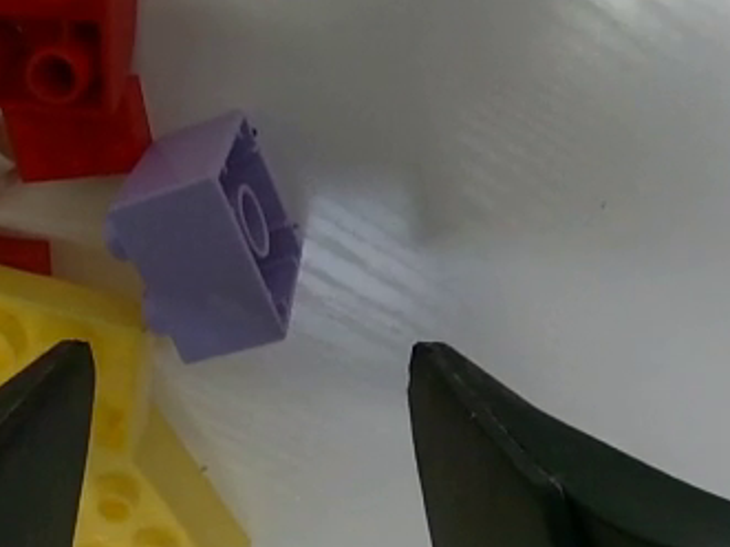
How much distance separates the camera from pixel <14, 1>? No need to be exact.
Answer:
approximately 5 inches
How much distance separates the camera from pixel <398, 475>? No need to be exact.
Answer:
approximately 8 inches
How much distance separates the camera from pixel <31, 56>? No need to be exact.
Answer:
approximately 5 inches
